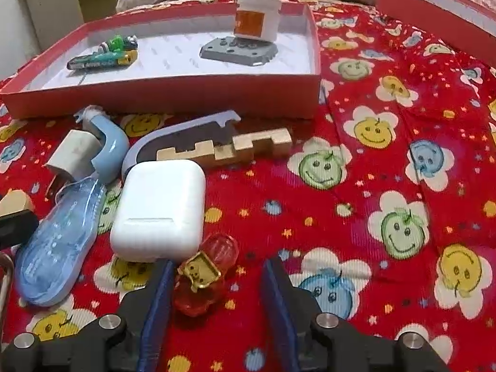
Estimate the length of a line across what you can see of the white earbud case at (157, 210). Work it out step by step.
Actual span: about 4.1 cm
Edge pixels: (116, 208), (204, 213)
Span in the image = sqrt((204 - 116)^2 + (213 - 208)^2) = 88 px
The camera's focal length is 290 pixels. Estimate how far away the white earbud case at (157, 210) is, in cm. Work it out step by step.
Distance from the camera = focal length * actual span / span in the image = 290 * 4.1 / 88 = 13.5 cm
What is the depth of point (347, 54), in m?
0.238
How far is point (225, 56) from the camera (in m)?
0.233
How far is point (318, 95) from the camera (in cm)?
16.1
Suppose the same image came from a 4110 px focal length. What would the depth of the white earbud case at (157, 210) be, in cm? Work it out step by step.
Distance from the camera = focal length * actual span / span in the image = 4110 * 4.1 / 88 = 191.5 cm
